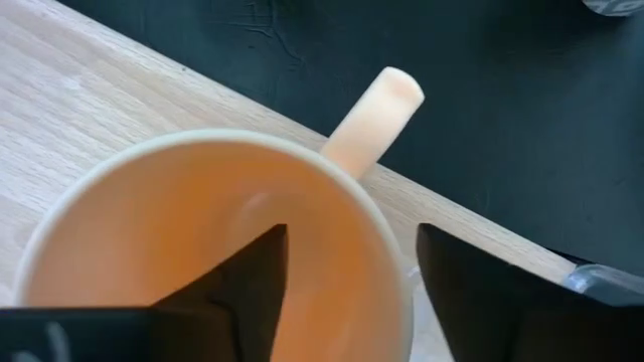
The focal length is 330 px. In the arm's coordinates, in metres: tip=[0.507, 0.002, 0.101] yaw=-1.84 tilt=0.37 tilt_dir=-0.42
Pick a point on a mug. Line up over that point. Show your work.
Mug: at (166, 209)
Going straight down, the gripper lands at: (332, 217)
Error right in the picture ~ -0.064 m
Error up in the picture ~ 0.010 m
Picture right, in the arm's axes = (cos(yaw), sin(yaw)) = (cos(-1.84), sin(-1.84)) = (-0.266, -0.964)
Picture up, in the arm's axes = (-sin(yaw), cos(yaw)) = (0.964, -0.266)
Move = error right * picture right + error up * picture up = -0.064 * (-0.266, -0.964) + 0.010 * (0.964, -0.266) = (0.027, 0.059) m
Target = tip + move = (0.507, 0.002) + (0.027, 0.059) = (0.534, 0.061) m
Length of the move = sqrt(0.027**2 + 0.059**2) = 0.065 m
Lined up to begin with (within 0.02 m)? 0.065 >= 0.02, so no
